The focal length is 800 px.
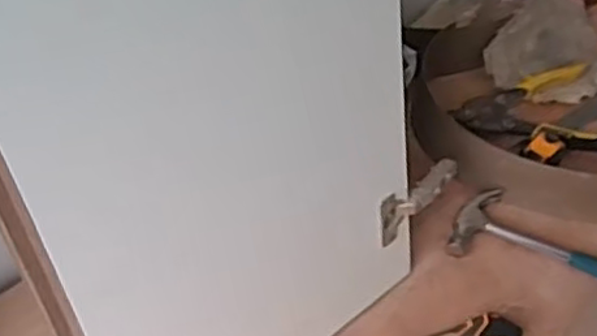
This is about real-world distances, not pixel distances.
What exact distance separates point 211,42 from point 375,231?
249mm

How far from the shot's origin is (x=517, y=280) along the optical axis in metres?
0.871

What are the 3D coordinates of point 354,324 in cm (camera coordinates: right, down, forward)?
(5.8, 16.2, 82.5)

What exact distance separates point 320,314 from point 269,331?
58mm

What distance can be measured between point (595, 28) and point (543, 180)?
0.371 meters

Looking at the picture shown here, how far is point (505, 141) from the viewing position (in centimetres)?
98.3

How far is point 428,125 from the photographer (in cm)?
94.0

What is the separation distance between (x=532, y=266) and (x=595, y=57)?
405mm

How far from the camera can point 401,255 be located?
2.722 ft

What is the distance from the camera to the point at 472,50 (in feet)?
3.441

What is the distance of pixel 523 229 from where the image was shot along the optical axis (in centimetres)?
91.3

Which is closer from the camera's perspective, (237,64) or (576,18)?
(237,64)

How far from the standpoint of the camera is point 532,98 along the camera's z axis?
1.032m

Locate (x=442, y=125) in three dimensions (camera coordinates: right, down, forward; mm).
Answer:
(166, -48, 925)

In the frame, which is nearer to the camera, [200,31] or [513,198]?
[200,31]

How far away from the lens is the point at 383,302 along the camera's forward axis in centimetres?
83.9

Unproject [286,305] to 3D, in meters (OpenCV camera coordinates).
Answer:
(-0.011, 0.133, 0.775)

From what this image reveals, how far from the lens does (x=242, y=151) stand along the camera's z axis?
70.5 cm

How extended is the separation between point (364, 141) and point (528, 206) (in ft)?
0.945

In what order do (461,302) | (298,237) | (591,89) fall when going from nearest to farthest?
1. (298,237)
2. (461,302)
3. (591,89)

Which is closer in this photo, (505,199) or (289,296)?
(289,296)

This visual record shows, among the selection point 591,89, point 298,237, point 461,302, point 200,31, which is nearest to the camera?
point 200,31

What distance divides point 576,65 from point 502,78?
115 mm
